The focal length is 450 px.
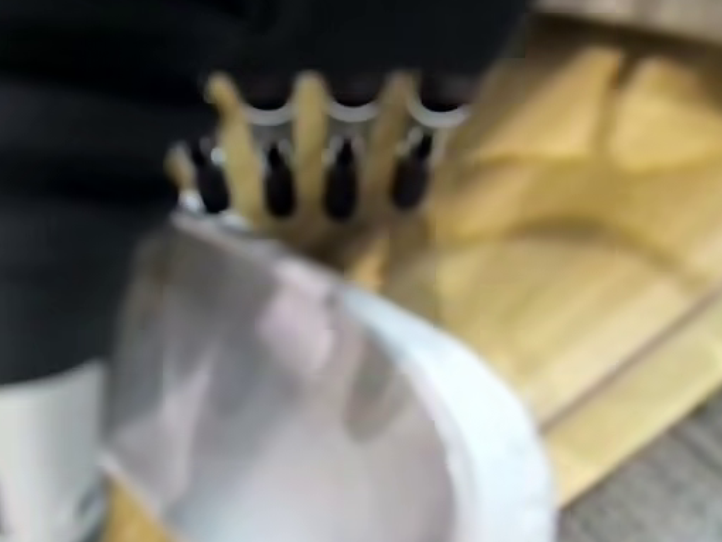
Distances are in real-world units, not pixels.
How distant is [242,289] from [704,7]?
177mm

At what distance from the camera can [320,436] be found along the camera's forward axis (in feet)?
0.502

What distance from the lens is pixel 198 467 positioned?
162 mm

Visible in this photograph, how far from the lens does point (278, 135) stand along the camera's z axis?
12.4 centimetres

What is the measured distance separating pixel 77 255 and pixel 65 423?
36mm

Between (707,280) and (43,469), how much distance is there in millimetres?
206

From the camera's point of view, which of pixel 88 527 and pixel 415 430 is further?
pixel 415 430

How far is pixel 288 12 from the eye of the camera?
6.4 cm

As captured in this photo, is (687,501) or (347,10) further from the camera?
(687,501)

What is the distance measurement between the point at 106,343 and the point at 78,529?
5.1cm

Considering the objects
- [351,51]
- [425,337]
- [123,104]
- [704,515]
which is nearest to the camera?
[123,104]

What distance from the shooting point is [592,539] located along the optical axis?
359mm

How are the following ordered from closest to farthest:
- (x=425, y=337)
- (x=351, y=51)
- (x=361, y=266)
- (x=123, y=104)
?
(x=123, y=104)
(x=351, y=51)
(x=425, y=337)
(x=361, y=266)

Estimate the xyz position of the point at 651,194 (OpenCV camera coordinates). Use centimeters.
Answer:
(11.4, -3.0, 18.8)

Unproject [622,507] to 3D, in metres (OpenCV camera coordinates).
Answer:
(0.200, 0.182, 0.357)

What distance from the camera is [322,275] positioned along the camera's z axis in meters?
0.139

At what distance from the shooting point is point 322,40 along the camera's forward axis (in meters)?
0.074

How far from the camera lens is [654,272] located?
0.176 meters

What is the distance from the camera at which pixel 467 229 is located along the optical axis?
20.8 cm

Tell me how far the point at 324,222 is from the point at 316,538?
136 mm

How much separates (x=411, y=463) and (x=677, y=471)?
315 millimetres

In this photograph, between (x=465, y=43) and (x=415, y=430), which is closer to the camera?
(x=465, y=43)

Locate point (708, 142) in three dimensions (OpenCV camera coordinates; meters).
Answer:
(0.133, -0.049, 0.185)
